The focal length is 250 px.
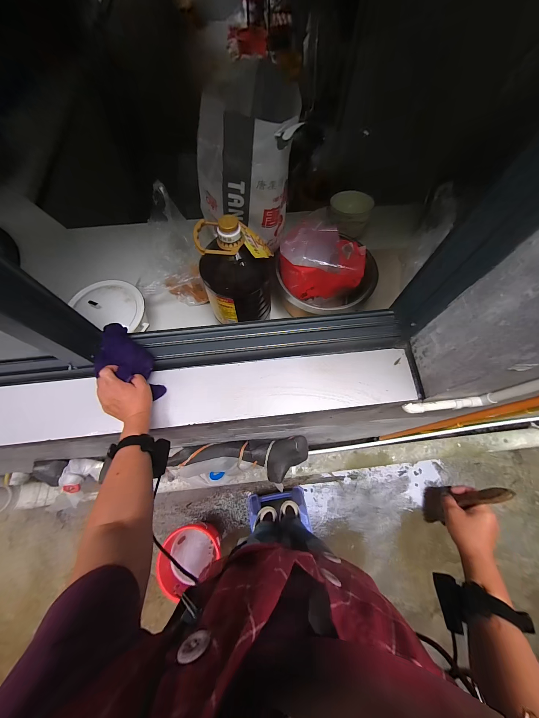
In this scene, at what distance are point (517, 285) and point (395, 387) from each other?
11.40 inches

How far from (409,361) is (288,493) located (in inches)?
44.42

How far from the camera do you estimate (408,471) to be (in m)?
1.62

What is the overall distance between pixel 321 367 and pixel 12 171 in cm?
134.5

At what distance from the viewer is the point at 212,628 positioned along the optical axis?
0.643ft

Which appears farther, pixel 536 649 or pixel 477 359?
pixel 536 649

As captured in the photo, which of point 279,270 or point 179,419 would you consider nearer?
point 179,419

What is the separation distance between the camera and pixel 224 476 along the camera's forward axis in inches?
37.78

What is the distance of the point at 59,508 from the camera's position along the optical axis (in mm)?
895

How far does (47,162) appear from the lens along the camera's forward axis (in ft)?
3.42

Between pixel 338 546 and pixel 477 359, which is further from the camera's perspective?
pixel 338 546

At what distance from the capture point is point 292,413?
564mm

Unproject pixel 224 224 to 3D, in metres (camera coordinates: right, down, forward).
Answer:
(-0.088, -0.265, 0.490)

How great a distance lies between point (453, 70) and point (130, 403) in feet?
4.12

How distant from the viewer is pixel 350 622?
219 mm

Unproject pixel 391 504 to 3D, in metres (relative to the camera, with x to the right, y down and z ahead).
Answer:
(0.764, 0.911, 1.555)

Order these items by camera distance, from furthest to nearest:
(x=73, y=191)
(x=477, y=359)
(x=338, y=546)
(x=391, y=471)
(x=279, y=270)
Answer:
(x=391, y=471) > (x=338, y=546) > (x=73, y=191) > (x=279, y=270) > (x=477, y=359)

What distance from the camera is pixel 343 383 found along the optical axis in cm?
57.4

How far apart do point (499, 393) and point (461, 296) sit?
0.28 m

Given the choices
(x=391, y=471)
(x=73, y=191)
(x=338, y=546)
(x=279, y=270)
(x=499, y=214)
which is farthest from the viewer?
(x=391, y=471)

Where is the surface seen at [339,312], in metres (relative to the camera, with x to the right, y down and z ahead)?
(0.179, -0.119, 0.637)

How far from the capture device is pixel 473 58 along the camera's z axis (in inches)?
26.85

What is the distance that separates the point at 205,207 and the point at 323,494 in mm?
1581
